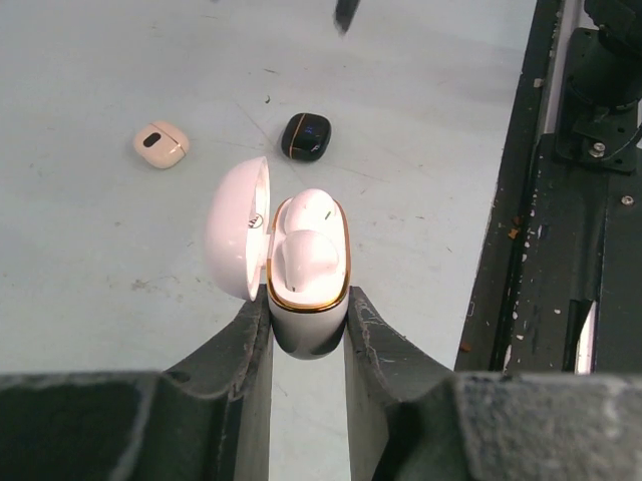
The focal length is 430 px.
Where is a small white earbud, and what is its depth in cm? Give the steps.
Location: (310, 255)
Edges: (284, 263), (338, 256)
Size in pixels = √((338 − 284)² + (263 − 256)²) = 54 px
Physical size ≈ 1.4 cm
Distance = focal length × physical size / size in pixels = 430 × 1.4 / 54 = 11.1 cm
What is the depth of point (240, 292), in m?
0.107
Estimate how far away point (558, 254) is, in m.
0.357
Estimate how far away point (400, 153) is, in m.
0.424
